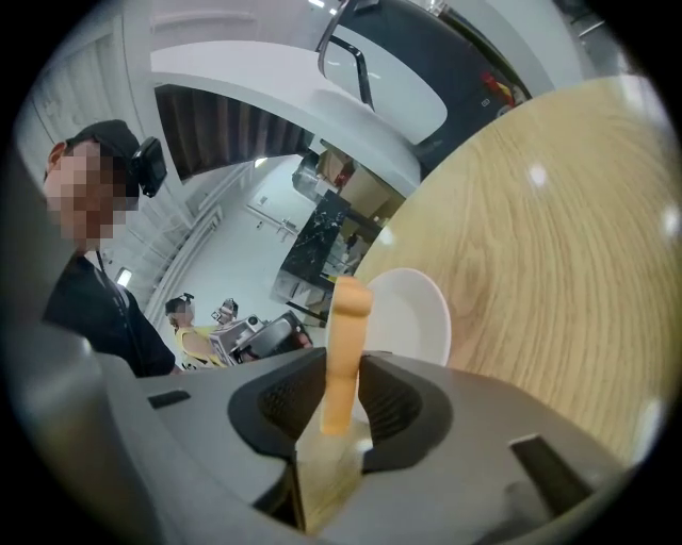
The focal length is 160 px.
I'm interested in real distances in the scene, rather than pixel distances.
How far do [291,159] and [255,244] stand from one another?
2671 mm

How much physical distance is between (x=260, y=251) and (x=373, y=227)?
9.523 ft

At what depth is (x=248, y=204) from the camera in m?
3.18

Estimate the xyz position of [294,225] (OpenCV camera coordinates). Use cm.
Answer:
(-106.0, -107.4, 356.2)

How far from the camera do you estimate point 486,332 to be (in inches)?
3.19

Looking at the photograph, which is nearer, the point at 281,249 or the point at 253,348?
the point at 253,348

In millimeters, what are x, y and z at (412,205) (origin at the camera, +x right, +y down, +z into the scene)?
(114, -105, 235)

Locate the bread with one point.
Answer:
(348,309)

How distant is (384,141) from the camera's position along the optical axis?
84.1cm

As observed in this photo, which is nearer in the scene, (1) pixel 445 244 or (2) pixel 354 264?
(1) pixel 445 244

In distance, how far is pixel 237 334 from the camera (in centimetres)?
23.9

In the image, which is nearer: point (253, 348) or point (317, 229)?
point (253, 348)

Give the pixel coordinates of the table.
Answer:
[555, 265]

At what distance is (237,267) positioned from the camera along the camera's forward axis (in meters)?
2.88

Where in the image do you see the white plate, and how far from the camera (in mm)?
(416,318), 134 mm

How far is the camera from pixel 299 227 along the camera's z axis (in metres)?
3.60

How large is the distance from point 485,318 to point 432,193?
0.617 ft

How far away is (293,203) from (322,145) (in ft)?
8.23

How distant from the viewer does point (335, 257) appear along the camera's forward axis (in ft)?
4.30

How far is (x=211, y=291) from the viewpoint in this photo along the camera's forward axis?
102.20 inches
